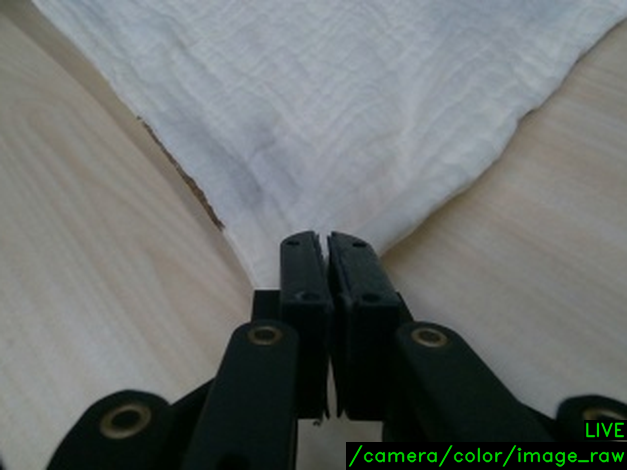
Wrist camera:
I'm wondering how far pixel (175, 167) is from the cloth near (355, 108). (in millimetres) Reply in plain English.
Around 72mm, point to point.

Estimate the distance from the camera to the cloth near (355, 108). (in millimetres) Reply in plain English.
Around 164mm.

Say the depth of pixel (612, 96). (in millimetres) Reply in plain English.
It's 157mm away.

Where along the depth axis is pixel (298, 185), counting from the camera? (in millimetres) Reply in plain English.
It's roughly 150mm from the lens.

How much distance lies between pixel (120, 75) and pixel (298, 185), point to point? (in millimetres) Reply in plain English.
103mm or so.

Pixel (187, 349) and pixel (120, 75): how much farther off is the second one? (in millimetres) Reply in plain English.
61mm more distance.

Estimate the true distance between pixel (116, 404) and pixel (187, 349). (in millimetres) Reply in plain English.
Around 67mm.

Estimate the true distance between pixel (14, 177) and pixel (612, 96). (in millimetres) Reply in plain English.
About 227mm, straight-line.

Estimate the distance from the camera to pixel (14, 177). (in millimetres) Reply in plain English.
163mm from the camera.

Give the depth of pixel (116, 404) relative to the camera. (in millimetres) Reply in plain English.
Roughly 57mm.

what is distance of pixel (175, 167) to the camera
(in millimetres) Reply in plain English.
Pixel (175, 167) sits about 156mm away.

